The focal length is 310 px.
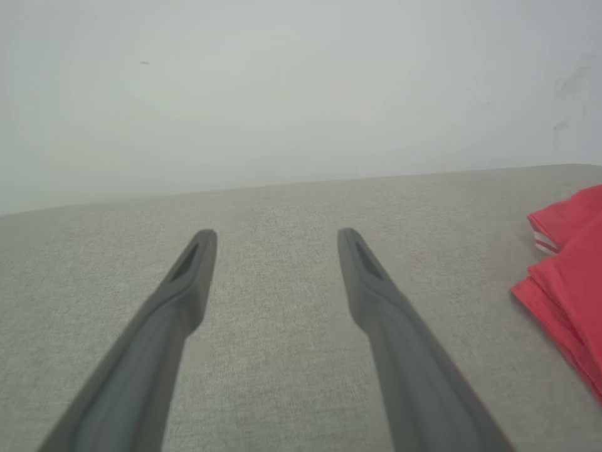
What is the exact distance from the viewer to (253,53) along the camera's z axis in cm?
48.9

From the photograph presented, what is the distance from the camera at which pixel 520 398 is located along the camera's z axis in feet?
0.620

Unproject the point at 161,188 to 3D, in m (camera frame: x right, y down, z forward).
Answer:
(-0.269, -0.074, 0.579)

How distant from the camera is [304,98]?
0.542 meters

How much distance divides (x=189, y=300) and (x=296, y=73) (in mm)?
522

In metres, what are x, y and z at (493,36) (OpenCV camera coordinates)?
(0.353, -0.347, 0.546)

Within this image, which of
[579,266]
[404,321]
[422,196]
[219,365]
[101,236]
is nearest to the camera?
[404,321]

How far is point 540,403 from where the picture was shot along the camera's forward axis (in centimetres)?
18.7

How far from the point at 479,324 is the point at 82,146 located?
2.066ft

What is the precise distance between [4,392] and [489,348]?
32.3 centimetres

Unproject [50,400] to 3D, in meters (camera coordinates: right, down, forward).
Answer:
(-0.156, 0.109, 0.180)

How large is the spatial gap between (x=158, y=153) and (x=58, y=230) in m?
0.244

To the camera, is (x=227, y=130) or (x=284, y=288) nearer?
(x=284, y=288)

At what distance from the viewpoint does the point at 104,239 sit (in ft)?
1.063

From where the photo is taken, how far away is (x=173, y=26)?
1.472ft

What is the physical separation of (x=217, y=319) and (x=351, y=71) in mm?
483

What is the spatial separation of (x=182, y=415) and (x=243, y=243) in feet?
0.535

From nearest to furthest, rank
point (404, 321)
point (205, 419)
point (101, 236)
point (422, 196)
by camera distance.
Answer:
point (404, 321), point (205, 419), point (101, 236), point (422, 196)

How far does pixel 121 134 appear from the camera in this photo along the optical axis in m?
0.517

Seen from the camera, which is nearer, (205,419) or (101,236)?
(205,419)

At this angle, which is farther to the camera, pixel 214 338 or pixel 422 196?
pixel 422 196

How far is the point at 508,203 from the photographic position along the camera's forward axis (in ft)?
1.265

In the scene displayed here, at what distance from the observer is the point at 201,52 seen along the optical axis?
1.556 feet
